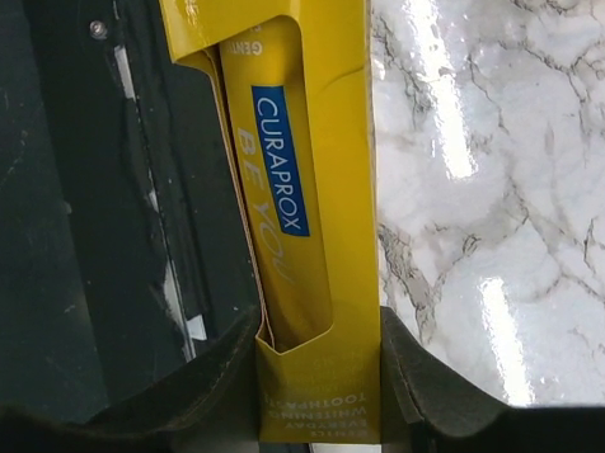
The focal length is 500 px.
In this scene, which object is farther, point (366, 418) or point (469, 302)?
point (469, 302)

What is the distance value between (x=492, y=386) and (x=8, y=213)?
33.7 cm

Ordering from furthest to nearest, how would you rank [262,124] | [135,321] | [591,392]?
[135,321]
[591,392]
[262,124]

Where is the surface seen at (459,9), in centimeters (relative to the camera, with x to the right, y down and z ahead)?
(9.6, -13.3, 30.4)

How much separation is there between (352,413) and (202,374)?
0.041 metres

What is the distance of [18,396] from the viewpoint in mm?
346

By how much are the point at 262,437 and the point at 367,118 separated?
0.221 ft

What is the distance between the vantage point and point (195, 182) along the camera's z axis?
330mm

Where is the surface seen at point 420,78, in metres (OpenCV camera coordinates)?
(0.073, -0.092, 0.307)

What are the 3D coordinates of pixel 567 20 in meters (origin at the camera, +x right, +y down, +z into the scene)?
(0.159, -0.124, 0.292)

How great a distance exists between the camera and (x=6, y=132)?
1.162 ft

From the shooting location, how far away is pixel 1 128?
355 mm

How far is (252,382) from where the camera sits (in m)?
0.093

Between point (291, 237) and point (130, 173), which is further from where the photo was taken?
point (130, 173)

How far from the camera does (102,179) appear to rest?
341 millimetres

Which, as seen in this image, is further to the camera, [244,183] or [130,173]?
[130,173]

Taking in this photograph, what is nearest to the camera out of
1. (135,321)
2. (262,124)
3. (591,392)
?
(262,124)

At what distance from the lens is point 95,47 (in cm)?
34.5

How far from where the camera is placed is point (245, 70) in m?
0.093

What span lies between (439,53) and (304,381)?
25.4 cm

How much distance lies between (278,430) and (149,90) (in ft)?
0.896

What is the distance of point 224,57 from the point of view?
0.094 m

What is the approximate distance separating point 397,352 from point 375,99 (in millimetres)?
237
